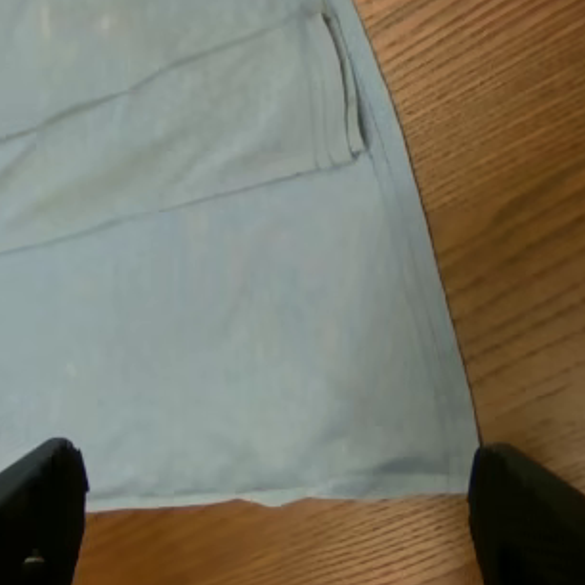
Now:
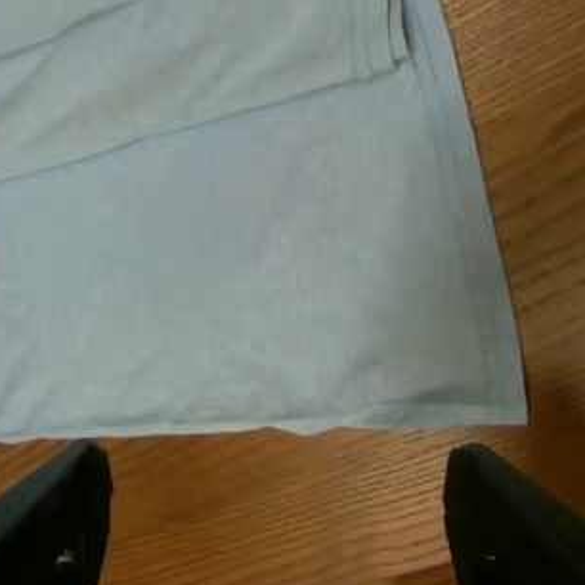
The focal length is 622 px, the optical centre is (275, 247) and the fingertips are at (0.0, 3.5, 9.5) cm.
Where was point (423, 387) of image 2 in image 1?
[386, 457]
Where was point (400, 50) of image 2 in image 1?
[357, 144]
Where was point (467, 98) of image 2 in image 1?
[418, 186]
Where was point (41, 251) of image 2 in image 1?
[17, 326]
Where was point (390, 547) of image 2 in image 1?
out of view
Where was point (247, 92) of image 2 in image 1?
[218, 179]
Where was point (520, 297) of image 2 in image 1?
[474, 369]
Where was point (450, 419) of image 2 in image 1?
[412, 489]
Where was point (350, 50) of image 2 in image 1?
[312, 143]
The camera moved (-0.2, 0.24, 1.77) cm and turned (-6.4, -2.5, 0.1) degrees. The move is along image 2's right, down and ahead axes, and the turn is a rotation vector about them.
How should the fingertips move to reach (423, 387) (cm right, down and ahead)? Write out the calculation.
Same point in image 1: (386, 457)
Lens distortion: small, but the point shifts too little to triangulate reliably
Depth by eye ≈ 28.0 cm
Right of the camera = (x − centre x) × depth ÷ focal length = (423 − 275) × 28.0 ÷ 622 = 6.7 cm
Down from the camera = (y − centre y) × depth ÷ focal length = (387 − 247) × 28.0 ÷ 622 = 6.3 cm
Offset = (right, down, depth) − fingertips = (6.7, 6.3, 28.0) − (0.0, 3.5, 9.5) = (6.7, 2.8, 18.5) cm
Is that point where the fingertips would close? no
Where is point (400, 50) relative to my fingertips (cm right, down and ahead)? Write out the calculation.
Same point in image 1: (357, 144)
Lens distortion: small
Without the rotation = (357, 144) rotated by (6.4, 2.5, -0.1) degrees = (387, 70)
Parallax in y = 70 − 50 = 20 px
Pixels from centre = 70 − 247 = -177 px
Depth = (focal length × move down − pixels from centre × move ahead) ÷ parallax = (622 × 0.24 − (-177) × 1.77) ÷ 20 = (149.28 − (-313.29)) ÷ 20 = 462.57 ÷ 20 = 23.1 cm
Right of the camera = (x − centre x) × depth ÷ focal length = (400 − 275) × 23.1 ÷ 622 = 4.6 cm
Down from the camera = (y − centre y) × depth ÷ focal length = (50 − 247) × 23.1 ÷ 622 = -7.3 cm
Offset = (right, down, depth) − fingertips = (4.6, -7.3, 23.1) − (0.0, 3.5, 9.5) = (4.6, -10.8, 13.6) cm
Is that point where the fingertips would close? no
